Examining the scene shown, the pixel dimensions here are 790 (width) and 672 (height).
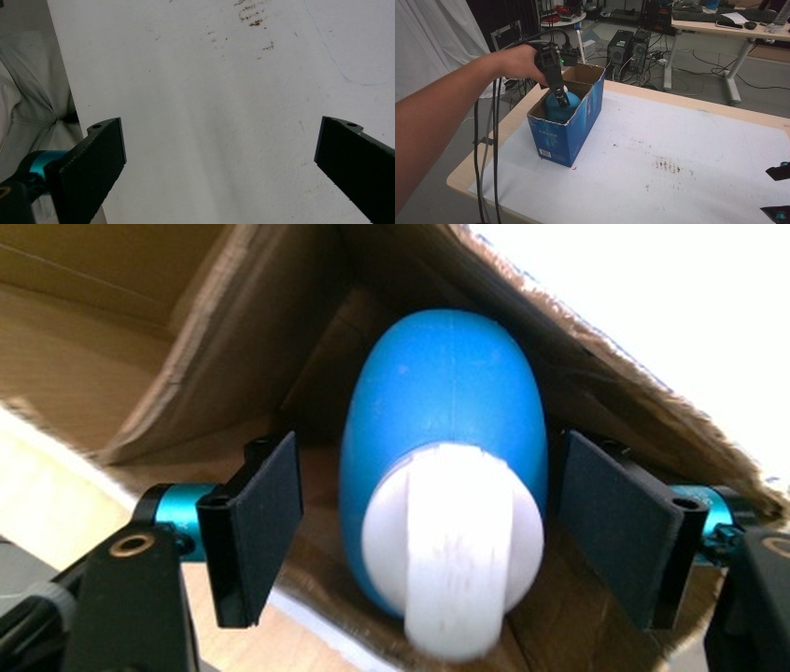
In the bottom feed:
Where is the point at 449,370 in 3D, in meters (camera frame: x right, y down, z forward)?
(0.012, -0.017, 0.089)

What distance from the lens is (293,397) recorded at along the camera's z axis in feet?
0.85

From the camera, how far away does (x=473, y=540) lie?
0.225ft

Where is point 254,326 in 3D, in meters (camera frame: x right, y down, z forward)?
(-0.046, -0.040, 0.131)

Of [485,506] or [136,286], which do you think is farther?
[136,286]

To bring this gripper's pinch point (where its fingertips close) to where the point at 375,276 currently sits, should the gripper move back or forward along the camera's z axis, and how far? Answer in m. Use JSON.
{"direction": "forward", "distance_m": 0.084}

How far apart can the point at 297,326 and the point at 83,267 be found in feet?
0.32

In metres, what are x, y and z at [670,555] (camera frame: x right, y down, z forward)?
(0.046, 0.018, 0.068)

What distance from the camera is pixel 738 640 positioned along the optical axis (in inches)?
2.48

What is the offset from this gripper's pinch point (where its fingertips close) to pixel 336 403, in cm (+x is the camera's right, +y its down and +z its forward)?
(-4.7, -3.6, 14.7)

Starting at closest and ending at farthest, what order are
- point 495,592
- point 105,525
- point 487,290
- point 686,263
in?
1. point 495,592
2. point 487,290
3. point 686,263
4. point 105,525

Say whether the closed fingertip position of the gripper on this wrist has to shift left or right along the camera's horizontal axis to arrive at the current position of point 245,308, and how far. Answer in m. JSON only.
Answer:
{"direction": "left", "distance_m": 0.052}

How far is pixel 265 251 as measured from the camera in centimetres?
10.5

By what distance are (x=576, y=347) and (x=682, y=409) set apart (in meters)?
0.03

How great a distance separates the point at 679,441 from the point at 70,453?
6.20 inches

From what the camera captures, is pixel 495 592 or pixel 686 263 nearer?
pixel 495 592

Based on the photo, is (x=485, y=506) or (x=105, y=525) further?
(x=105, y=525)

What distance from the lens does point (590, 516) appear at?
9.0cm

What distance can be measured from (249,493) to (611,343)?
87mm

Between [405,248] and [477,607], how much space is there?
0.350 feet

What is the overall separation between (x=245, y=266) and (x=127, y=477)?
60 mm

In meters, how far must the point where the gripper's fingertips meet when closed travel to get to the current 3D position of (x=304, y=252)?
0.09

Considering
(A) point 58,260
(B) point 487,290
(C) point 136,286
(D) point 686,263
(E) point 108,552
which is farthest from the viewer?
(D) point 686,263

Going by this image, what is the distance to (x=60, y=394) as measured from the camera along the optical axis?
0.370 ft

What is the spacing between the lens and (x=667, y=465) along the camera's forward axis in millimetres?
126

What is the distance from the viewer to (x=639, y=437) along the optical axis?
130 mm

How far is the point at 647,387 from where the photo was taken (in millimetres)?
96
